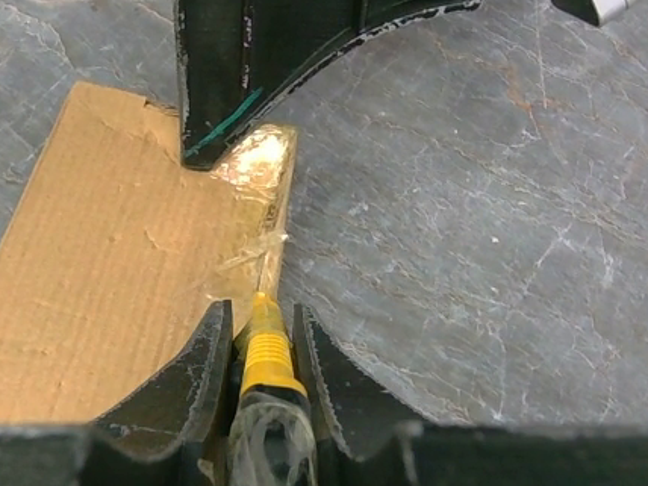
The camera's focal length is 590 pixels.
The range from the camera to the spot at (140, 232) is 21 centimeters.
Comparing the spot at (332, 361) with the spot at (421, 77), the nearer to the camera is the spot at (332, 361).
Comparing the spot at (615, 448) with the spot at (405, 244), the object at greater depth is the spot at (405, 244).
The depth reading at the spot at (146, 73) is 30 centimeters.
